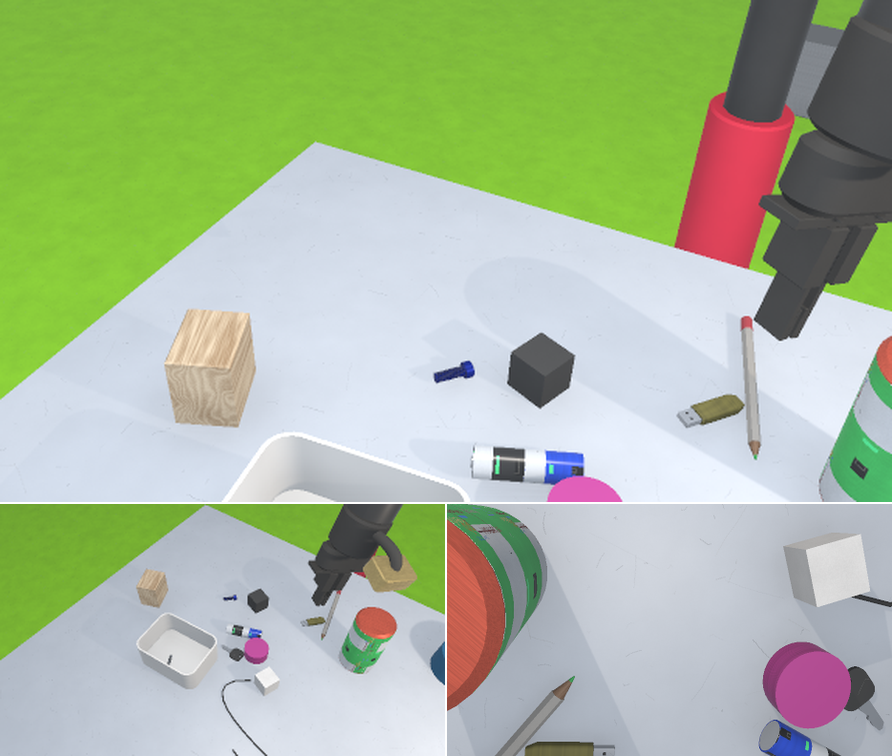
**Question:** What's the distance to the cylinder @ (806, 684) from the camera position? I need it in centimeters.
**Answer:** 26.8 cm

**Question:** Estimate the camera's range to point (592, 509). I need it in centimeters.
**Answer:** 25.1 cm

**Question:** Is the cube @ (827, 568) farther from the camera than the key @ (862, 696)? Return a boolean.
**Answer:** false

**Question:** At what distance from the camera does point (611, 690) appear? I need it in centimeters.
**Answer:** 27.5 cm

